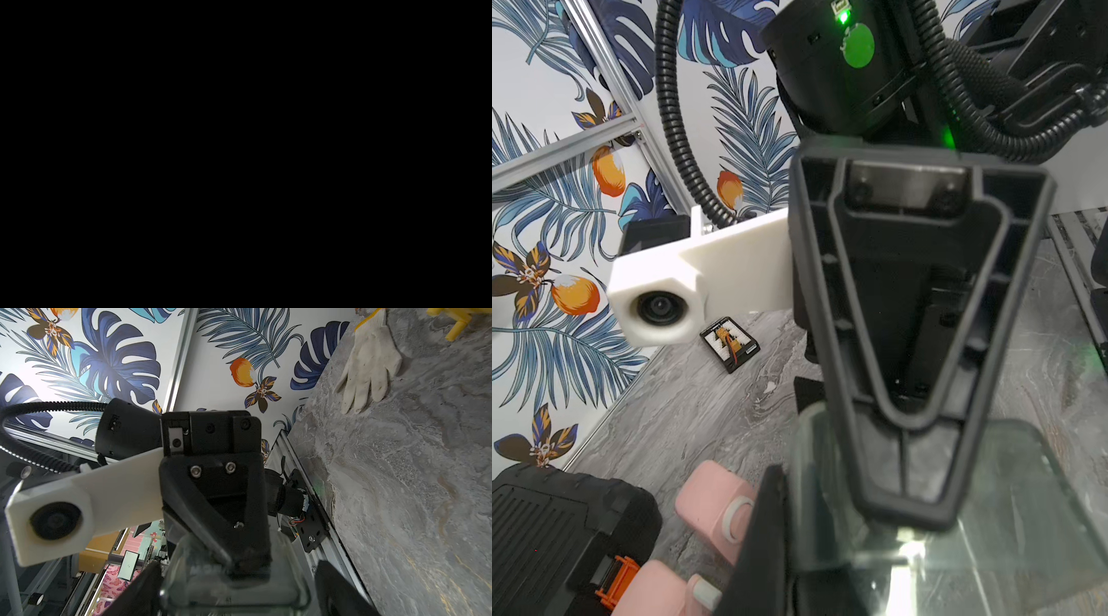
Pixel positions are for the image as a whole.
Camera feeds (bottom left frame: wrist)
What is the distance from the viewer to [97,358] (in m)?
0.570

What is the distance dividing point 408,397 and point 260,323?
1.382ft

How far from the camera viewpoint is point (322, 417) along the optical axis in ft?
1.727

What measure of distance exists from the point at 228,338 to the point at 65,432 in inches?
24.77

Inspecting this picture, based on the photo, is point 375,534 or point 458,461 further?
point 375,534

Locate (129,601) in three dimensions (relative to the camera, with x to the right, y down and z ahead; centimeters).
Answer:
(-4.0, 4.5, 7.1)

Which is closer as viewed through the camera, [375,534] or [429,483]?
[429,483]

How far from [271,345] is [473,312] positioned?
0.420 meters

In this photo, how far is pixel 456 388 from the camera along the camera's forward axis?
0.269 metres

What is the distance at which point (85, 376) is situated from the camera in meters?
0.592

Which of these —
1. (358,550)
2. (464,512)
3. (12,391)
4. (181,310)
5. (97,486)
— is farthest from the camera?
(12,391)

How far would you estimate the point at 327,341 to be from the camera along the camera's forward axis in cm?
60.2

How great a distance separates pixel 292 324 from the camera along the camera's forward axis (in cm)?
57.6

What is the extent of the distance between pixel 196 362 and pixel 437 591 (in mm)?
664

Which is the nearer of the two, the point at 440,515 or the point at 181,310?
the point at 440,515

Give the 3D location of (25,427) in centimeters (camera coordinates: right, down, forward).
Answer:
(-75.1, -11.0, 67.3)

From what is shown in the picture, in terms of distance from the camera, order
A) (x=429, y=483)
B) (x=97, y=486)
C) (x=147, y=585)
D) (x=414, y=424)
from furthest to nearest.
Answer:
(x=414, y=424) → (x=429, y=483) → (x=97, y=486) → (x=147, y=585)

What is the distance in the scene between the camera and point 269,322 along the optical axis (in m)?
0.571

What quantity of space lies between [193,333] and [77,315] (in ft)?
0.977

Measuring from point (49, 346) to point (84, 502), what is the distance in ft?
2.310

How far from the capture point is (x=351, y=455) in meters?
0.402

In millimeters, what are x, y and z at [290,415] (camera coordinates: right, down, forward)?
(154, -150, 712)

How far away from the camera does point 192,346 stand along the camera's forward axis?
1.931 feet
